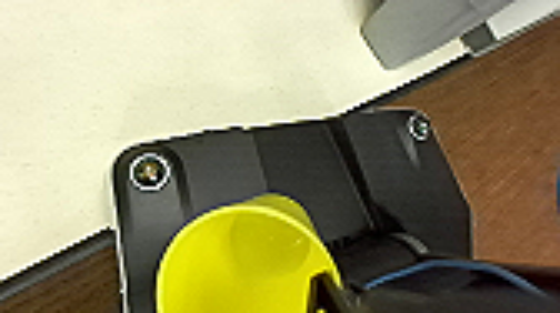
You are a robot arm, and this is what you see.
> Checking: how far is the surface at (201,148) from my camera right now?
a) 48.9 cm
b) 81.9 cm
a) 48.9 cm
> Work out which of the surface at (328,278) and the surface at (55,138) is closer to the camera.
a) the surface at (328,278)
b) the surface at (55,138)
a) the surface at (328,278)
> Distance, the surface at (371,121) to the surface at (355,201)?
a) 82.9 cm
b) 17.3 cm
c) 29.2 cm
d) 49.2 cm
b) 17.3 cm
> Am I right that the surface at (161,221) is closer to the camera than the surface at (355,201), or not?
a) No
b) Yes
b) Yes
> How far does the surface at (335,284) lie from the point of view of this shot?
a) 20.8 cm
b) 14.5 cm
b) 14.5 cm
